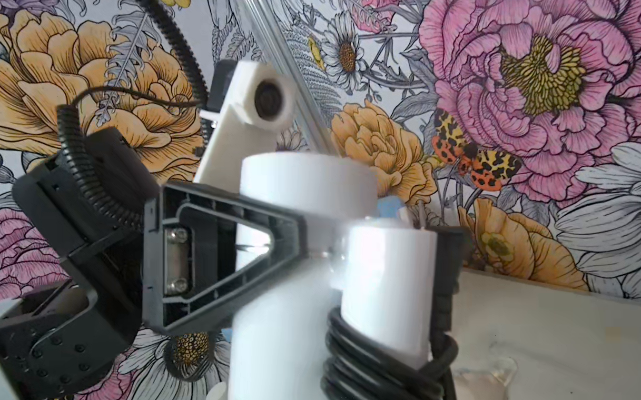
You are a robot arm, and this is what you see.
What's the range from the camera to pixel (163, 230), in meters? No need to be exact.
Somewhere near 0.18 m.
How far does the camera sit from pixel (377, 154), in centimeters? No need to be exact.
It's about 73 cm away.
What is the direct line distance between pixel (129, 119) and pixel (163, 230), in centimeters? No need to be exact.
My estimate is 54 cm.
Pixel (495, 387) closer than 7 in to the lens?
no
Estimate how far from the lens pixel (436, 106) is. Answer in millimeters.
The camera is 563 mm from pixel (436, 106).
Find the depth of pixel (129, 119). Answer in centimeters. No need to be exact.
Its depth is about 63 cm.
